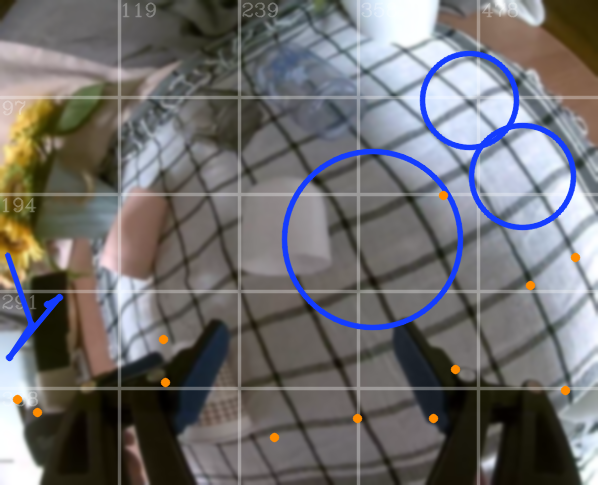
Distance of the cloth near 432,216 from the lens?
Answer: around 0.19 meters
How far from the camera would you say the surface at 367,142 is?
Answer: around 0.23 meters
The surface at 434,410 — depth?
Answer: around 0.06 meters
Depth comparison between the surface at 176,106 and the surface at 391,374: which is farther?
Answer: the surface at 176,106
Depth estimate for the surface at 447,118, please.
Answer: around 0.20 meters
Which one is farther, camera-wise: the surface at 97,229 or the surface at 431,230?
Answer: the surface at 97,229
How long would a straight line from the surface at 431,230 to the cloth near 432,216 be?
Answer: around 0.01 meters
